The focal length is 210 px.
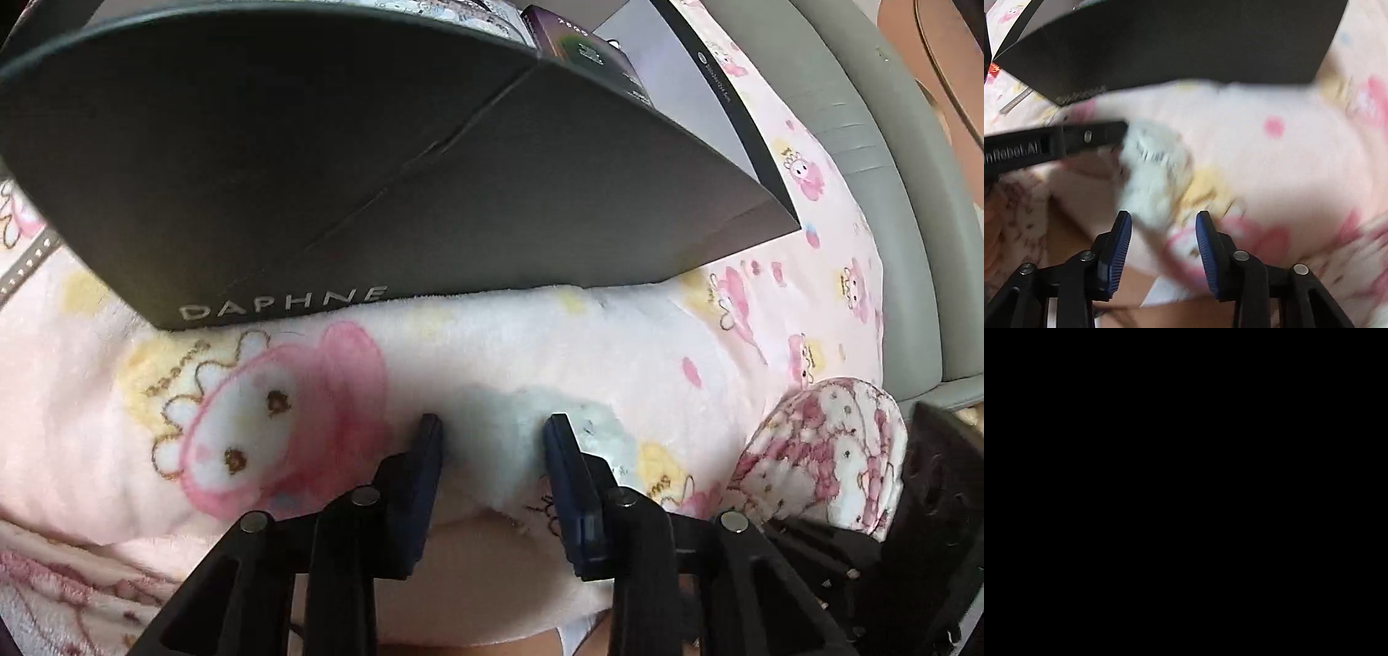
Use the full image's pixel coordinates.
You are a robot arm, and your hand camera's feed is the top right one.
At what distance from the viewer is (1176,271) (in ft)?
0.458

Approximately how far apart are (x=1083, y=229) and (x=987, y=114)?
336 millimetres

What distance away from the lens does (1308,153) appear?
13.3 cm

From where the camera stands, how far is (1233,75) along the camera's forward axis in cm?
16.2

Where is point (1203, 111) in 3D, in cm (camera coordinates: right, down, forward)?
(1.5, -4.2, 16.5)

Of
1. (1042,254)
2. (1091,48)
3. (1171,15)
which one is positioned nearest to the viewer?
(1171,15)

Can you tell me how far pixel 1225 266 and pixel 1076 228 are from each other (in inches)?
5.86

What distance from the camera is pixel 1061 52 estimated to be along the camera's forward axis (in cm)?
12.4

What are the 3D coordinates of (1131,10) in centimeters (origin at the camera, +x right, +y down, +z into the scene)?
(-3.1, -9.4, 9.9)

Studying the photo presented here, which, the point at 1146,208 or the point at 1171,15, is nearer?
the point at 1171,15

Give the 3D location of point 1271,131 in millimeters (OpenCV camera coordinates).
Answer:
(64, -24, 145)

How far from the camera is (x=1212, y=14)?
104 mm

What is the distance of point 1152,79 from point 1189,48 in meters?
0.049

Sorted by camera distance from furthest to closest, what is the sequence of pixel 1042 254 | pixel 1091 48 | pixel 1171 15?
pixel 1042 254 > pixel 1091 48 > pixel 1171 15

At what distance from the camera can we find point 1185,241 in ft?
0.450

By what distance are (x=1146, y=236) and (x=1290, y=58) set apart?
173 mm

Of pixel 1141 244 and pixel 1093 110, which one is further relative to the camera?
pixel 1093 110

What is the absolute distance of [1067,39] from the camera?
112 mm

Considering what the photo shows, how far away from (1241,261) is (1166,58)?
0.145m

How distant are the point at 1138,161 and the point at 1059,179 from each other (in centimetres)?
9.1

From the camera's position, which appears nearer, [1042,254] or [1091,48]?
[1091,48]

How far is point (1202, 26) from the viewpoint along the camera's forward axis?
115 millimetres

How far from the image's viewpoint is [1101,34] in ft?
0.378
